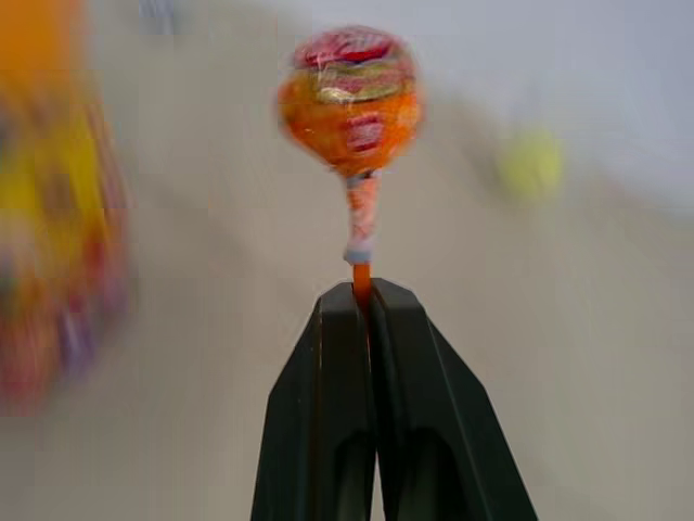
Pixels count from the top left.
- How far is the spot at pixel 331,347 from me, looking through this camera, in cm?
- 6.9cm
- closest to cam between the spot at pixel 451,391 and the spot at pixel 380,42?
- The spot at pixel 451,391
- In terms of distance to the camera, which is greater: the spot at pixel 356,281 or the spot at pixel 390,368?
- The spot at pixel 356,281
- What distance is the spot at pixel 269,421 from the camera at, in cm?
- 6.4cm
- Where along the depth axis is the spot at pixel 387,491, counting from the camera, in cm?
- 6.8cm
